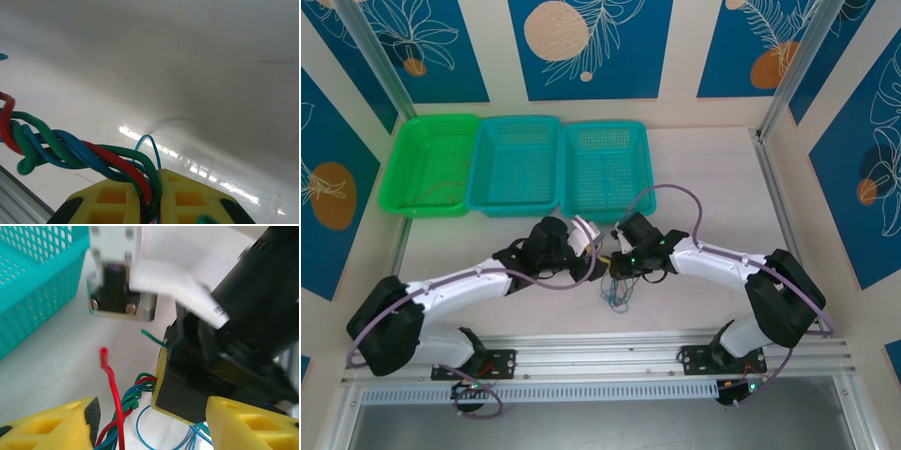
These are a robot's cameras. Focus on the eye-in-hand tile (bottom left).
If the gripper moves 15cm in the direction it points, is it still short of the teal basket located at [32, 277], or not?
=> No
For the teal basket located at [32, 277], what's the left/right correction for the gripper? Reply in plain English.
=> In the left-right direction, the teal basket located at [32, 277] is displaced from the claw by 3.8in to the left.
